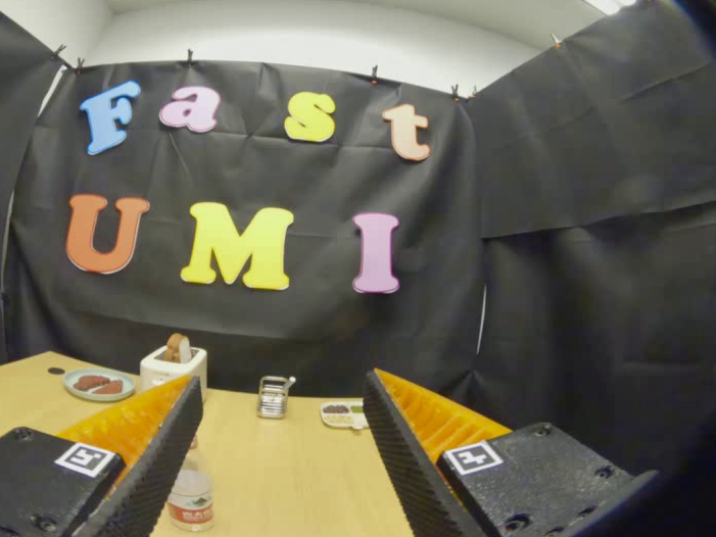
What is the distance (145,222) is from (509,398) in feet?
4.766

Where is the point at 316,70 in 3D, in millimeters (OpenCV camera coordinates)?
(-133, -995, 1229)

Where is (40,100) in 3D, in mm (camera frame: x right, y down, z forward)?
(-1430, -920, 819)

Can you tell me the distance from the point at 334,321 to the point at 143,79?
58.34 inches

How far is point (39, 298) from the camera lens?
0.832 meters

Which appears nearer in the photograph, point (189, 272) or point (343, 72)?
point (189, 272)

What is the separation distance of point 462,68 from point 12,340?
265.8cm

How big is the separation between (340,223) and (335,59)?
993 mm

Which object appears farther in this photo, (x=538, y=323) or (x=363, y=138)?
(x=363, y=138)

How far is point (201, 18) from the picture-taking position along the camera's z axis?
1.258 meters

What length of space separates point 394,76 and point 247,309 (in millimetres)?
1377

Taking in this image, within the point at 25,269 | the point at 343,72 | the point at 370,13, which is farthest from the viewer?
the point at 370,13

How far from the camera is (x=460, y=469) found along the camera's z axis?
0.078 metres

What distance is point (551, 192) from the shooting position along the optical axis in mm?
973

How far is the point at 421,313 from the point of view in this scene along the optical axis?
1.140 m

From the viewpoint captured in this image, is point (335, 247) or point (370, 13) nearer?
point (335, 247)

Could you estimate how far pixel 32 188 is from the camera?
2.745 feet

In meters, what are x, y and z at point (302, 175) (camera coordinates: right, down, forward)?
(-0.187, -0.381, 1.135)

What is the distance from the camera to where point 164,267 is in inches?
38.44

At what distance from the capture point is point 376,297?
43.75 inches

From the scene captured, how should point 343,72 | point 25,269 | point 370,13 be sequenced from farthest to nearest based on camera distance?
point 370,13 > point 343,72 > point 25,269

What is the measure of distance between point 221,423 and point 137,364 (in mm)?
479

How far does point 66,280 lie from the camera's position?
876 millimetres
